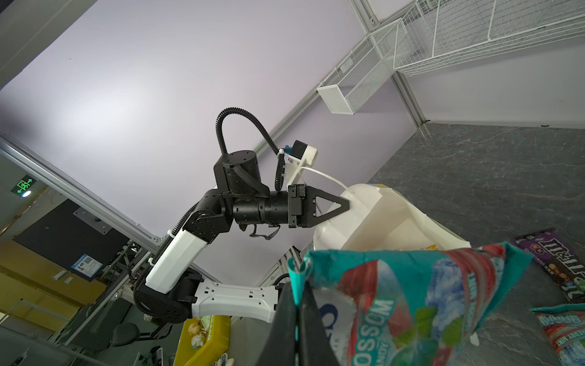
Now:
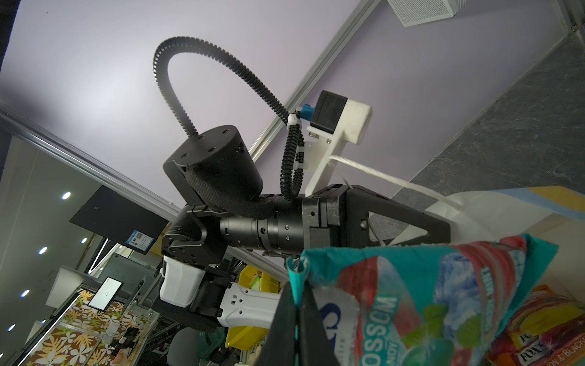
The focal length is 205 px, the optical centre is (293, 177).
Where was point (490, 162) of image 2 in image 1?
hidden
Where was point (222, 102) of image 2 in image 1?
[205, 142]
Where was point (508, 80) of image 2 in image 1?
[390, 151]
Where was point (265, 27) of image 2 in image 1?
[245, 98]
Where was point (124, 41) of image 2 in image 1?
[133, 88]
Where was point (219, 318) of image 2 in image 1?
[193, 305]
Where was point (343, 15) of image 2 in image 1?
[296, 100]
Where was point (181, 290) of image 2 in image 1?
[171, 272]
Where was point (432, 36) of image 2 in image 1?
[347, 120]
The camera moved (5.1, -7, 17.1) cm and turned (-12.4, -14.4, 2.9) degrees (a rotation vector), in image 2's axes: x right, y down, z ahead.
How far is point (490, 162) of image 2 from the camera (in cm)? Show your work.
Match in image 1: hidden, so can't triangulate
Estimated depth: about 43.1 cm
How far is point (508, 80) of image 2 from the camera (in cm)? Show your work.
Match in image 1: (390, 151)
Lens distortion: small, but non-square pixels can throw off triangulation
Estimated depth: about 49.9 cm
